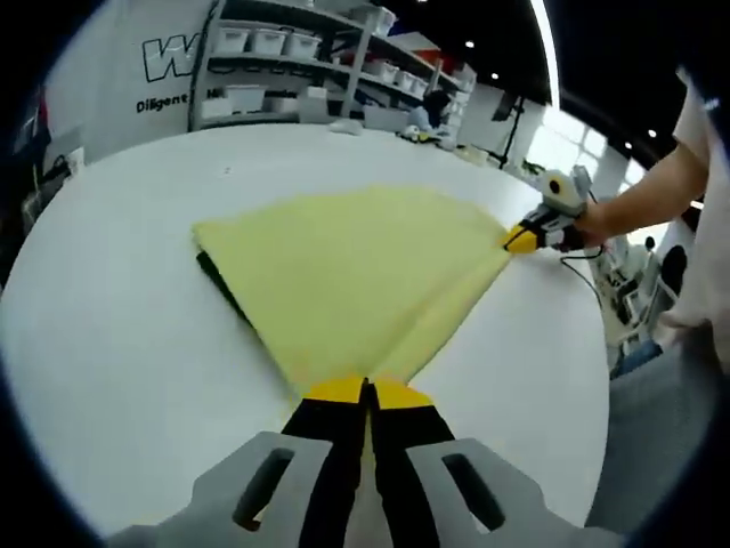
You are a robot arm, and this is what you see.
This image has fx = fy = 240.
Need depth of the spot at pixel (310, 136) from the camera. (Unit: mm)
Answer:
I'd say 664mm.
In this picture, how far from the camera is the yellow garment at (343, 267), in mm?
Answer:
Approximately 188mm.
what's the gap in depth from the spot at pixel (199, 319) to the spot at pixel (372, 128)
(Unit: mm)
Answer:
The gap is 1156mm.
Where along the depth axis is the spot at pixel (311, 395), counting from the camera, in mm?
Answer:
It's about 88mm away.
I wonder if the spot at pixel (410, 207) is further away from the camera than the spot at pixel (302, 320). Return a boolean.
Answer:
True
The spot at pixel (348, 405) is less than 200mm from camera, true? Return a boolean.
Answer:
True
